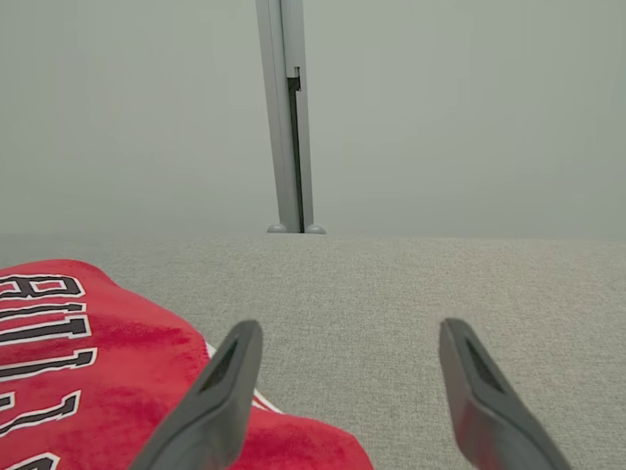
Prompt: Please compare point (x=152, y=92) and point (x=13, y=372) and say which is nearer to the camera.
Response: point (x=13, y=372)

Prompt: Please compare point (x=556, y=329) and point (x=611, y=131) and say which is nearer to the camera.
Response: point (x=556, y=329)

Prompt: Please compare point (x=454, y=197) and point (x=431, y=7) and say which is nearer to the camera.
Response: point (x=431, y=7)

